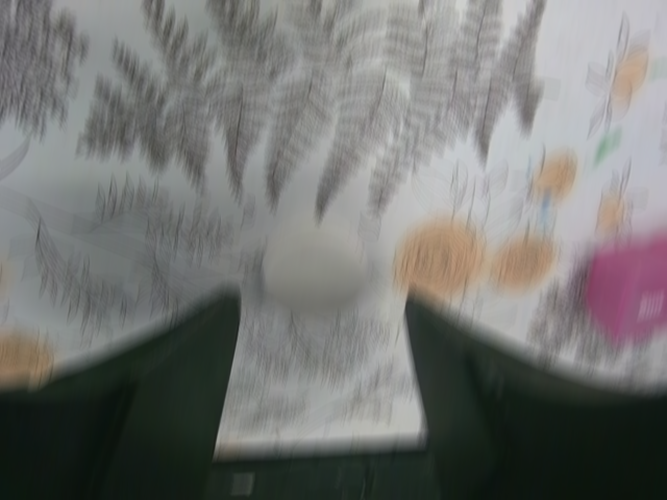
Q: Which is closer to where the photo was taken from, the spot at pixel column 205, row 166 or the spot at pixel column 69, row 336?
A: The spot at pixel column 205, row 166.
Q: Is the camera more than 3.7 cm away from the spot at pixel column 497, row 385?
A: Yes.
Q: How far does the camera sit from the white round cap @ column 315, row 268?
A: 15.1 cm.
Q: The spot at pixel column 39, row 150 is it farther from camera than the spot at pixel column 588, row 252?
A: No.
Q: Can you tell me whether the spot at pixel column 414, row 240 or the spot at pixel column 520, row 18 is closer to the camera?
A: The spot at pixel column 520, row 18.
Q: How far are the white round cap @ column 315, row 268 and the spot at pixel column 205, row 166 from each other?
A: 5.2 cm.
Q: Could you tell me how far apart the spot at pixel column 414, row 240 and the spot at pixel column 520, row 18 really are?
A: 8.4 cm.
